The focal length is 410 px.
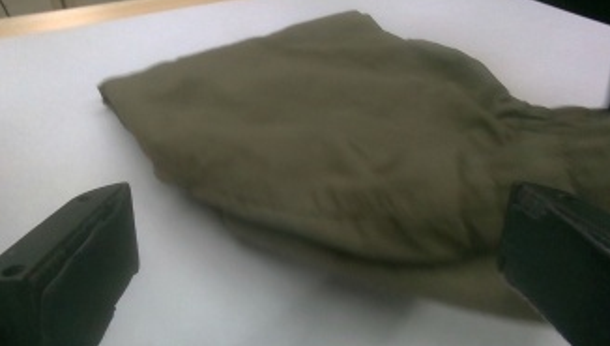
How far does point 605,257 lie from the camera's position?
7.0 centimetres

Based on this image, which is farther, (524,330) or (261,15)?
(261,15)

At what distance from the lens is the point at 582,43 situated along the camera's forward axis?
45.7 centimetres

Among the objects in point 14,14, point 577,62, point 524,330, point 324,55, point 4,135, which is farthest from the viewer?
point 14,14

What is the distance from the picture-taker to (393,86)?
0.907 ft

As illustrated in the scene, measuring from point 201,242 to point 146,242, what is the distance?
26 mm

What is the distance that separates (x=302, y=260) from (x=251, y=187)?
0.143 feet

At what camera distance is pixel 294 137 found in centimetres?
22.9

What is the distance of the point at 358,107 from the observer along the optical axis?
0.26 m

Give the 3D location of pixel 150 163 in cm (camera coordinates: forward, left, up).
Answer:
(23.5, 9.2, 0.6)

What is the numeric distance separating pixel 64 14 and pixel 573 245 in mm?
500

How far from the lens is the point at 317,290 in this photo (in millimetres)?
186

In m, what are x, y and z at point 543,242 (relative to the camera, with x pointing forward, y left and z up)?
(0.082, -0.046, -0.014)

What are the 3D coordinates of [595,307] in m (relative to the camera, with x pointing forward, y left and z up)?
(0.072, -0.049, -0.023)

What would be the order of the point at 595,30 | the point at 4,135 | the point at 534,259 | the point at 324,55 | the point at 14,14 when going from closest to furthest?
1. the point at 534,259
2. the point at 4,135
3. the point at 324,55
4. the point at 595,30
5. the point at 14,14

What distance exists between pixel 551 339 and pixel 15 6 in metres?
1.52

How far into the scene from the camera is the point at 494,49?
42.0 cm

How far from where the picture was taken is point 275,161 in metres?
0.21

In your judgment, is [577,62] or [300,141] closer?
[300,141]

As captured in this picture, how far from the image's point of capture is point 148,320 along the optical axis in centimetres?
16.5

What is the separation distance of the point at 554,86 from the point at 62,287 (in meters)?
0.41

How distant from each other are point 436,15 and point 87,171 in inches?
16.17
